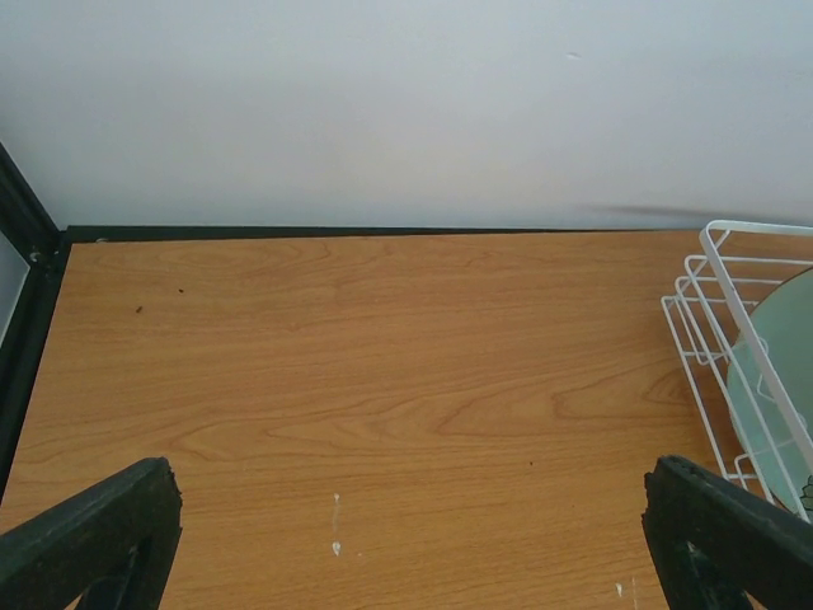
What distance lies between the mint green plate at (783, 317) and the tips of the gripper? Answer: 42.0 cm.
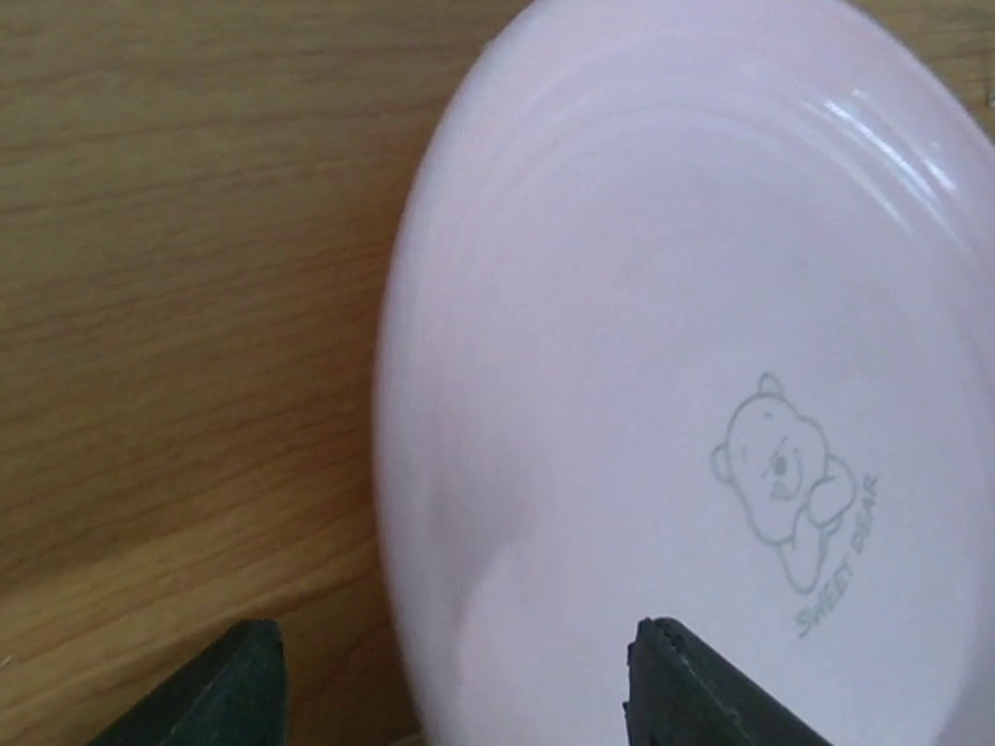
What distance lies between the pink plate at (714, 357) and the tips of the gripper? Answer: 7.9 cm.
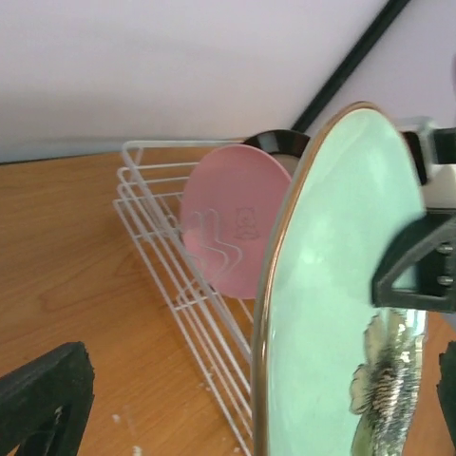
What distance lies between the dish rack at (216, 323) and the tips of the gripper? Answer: 41.6 cm.
